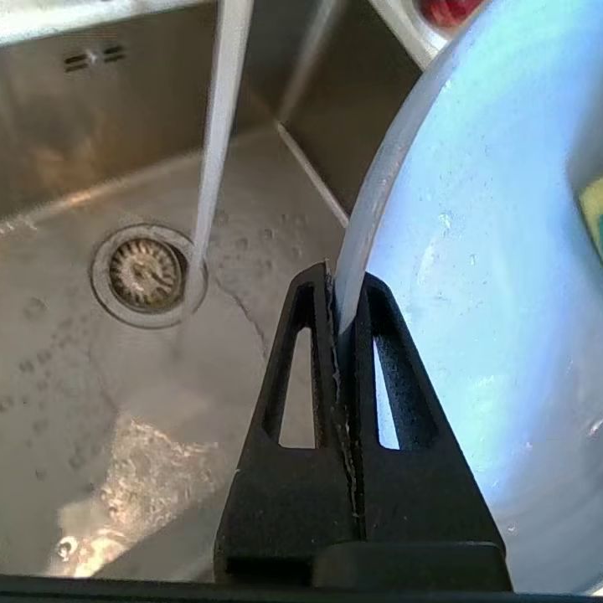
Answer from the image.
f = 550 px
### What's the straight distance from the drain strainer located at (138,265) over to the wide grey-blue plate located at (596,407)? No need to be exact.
approximately 469 mm

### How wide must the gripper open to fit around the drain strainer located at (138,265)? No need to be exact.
approximately 96 mm

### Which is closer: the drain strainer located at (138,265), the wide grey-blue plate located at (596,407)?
the wide grey-blue plate

